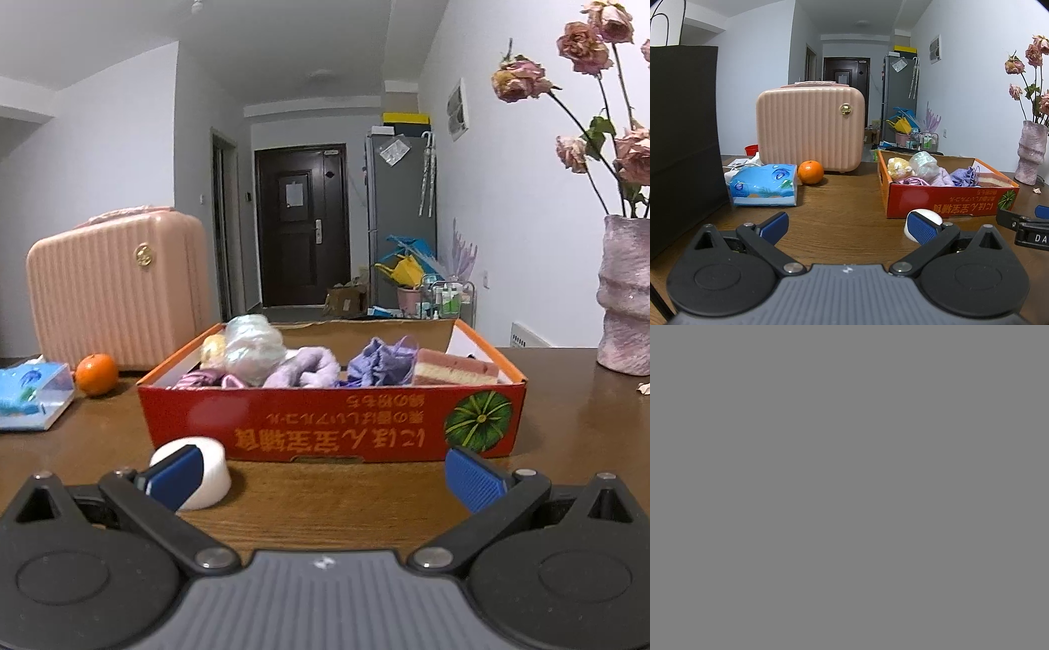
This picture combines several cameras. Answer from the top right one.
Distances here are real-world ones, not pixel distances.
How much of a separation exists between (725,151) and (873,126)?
3389mm

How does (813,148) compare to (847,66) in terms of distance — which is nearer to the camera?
(813,148)

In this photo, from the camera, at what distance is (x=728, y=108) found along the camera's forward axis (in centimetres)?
251.4

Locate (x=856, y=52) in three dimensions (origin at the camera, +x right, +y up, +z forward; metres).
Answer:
(0.206, 2.839, 4.027)

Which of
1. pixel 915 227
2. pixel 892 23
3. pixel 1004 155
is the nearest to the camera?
pixel 915 227

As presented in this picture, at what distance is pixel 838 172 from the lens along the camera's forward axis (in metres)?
0.526

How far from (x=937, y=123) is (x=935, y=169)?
6.140 ft

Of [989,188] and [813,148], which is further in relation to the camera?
[813,148]

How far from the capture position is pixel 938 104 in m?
1.922

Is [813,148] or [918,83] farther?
[918,83]

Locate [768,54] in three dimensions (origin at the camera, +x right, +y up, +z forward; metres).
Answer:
(-1.184, 1.668, 2.229)

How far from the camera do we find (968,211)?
308 mm

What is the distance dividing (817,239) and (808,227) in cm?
3.8

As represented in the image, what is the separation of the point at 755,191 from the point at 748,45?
304.6 centimetres

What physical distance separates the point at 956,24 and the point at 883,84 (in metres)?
1.700

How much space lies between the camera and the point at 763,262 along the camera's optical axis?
0.058 metres

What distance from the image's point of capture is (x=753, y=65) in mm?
2279

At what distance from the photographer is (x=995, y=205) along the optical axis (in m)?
0.300

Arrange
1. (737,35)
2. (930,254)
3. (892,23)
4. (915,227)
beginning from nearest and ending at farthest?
(930,254) < (915,227) < (737,35) < (892,23)

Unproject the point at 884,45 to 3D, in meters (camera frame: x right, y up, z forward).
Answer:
(0.890, 3.021, 3.882)

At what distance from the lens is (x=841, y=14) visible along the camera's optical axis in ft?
8.602

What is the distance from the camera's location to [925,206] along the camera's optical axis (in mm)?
308

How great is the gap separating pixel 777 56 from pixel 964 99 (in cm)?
247.1
